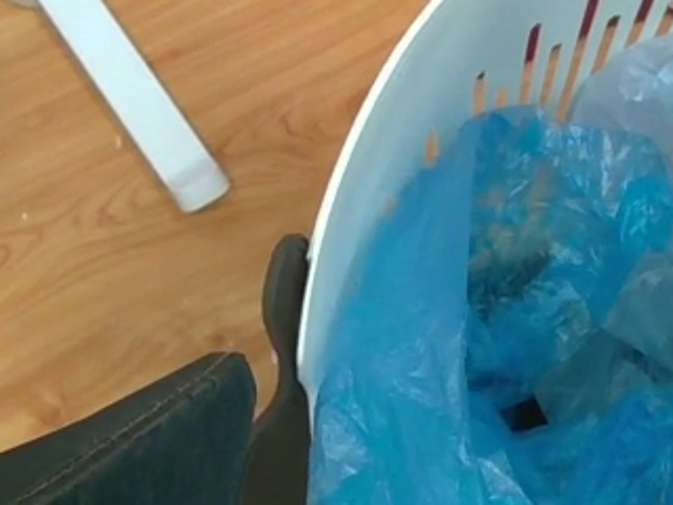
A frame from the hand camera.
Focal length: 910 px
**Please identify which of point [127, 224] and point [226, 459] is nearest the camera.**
Point [226, 459] is nearer the lens.

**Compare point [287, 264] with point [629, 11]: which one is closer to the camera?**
Point [287, 264] is nearer the lens.

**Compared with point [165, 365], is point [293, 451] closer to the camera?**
yes

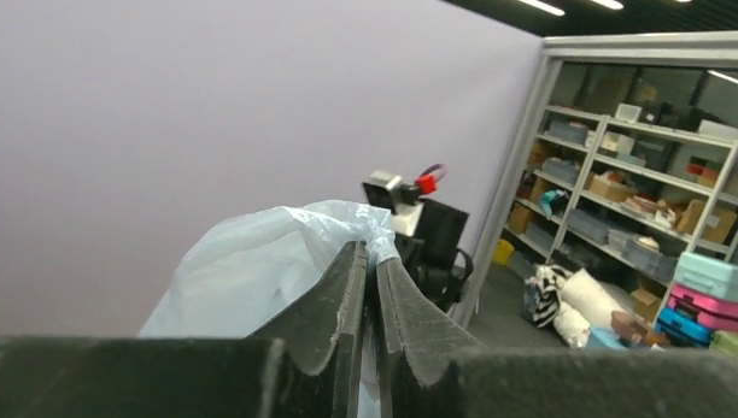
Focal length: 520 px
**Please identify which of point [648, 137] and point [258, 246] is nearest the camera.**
Point [258, 246] is nearer the lens.

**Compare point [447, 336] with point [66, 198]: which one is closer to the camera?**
Point [447, 336] is nearer the lens.

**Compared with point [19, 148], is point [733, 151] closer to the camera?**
no

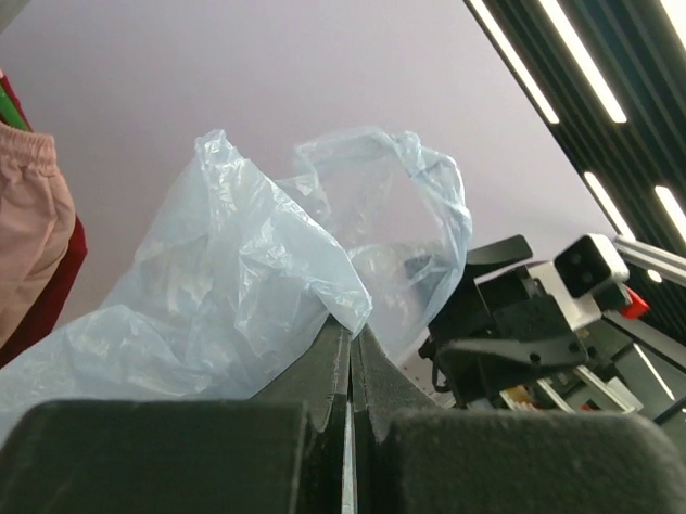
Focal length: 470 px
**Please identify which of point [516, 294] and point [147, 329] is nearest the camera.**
Point [147, 329] is nearer the lens.

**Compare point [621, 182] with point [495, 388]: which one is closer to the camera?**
Point [495, 388] is nearer the lens.

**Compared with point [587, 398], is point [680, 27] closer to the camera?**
yes

